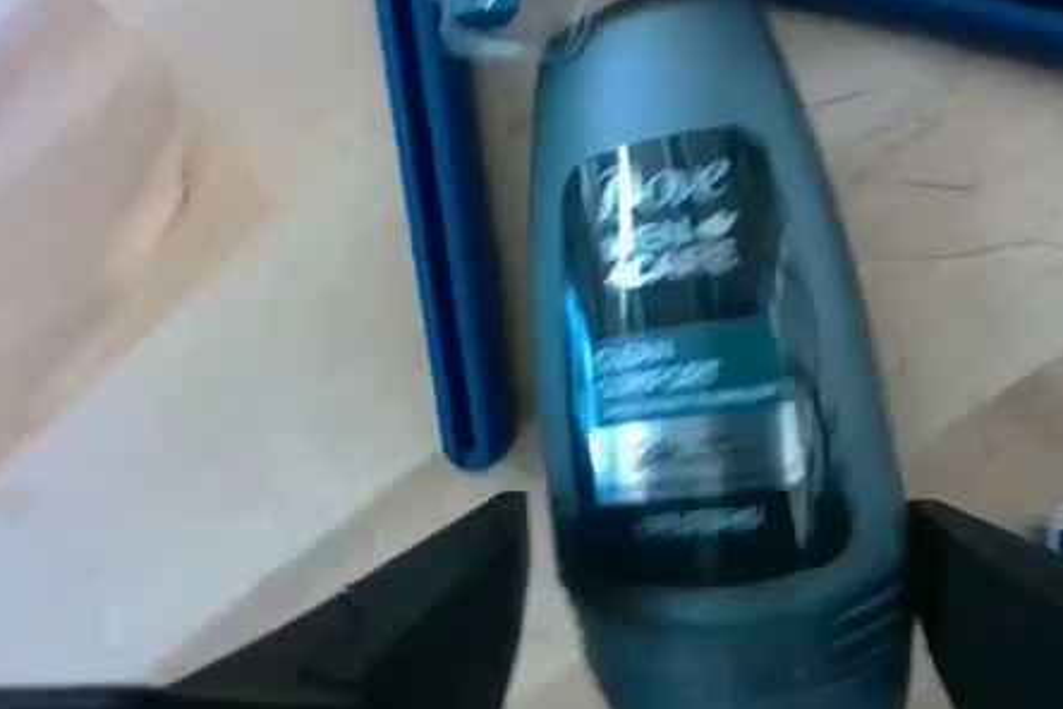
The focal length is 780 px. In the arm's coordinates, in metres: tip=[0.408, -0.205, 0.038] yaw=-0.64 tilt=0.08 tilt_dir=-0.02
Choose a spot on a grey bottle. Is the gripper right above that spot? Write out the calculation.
Grey bottle: at (700, 386)
Where the gripper would land: (720, 527)
Gap right in the image ~ -0.004 m
Gap up in the image ~ 0.024 m
Image right, in the arm's axes = (cos(yaw), sin(yaw)) = (cos(-0.64), sin(-0.64)) = (0.802, -0.597)
Image up, in the arm's axes = (-sin(yaw), cos(yaw)) = (0.597, 0.802)
Move = gap right * image right + gap up * image up = -0.004 * (0.802, -0.597) + 0.024 * (0.597, 0.802) = (0.011, 0.022) m
Goal = tip + move = (0.408, -0.205) + (0.011, 0.022) = (0.419, -0.183) m
Length of the move = sqrt(0.011**2 + 0.022**2) = 0.025 m
Lined up (within 0.02 m)? 0.025 >= 0.02, so no
